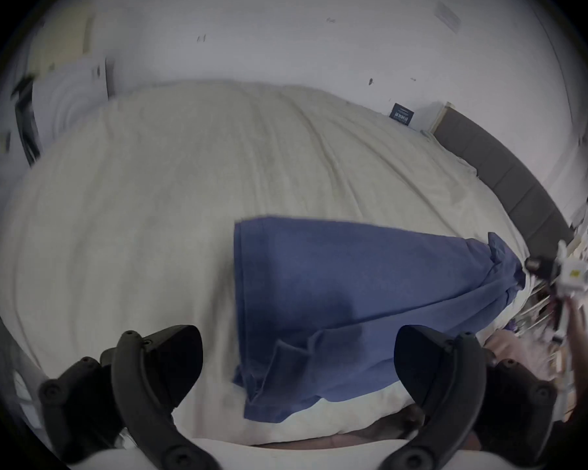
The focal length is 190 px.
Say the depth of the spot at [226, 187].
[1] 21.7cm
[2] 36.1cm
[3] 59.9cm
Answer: 1
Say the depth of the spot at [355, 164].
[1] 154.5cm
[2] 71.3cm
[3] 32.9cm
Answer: 3
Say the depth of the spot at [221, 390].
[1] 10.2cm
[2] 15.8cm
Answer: 1
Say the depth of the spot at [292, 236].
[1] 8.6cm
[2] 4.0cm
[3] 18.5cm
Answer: 3
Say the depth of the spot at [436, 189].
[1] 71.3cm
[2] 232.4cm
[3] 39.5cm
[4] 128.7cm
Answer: 3
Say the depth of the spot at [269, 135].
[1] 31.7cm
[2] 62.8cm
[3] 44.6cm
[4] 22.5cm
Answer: 1
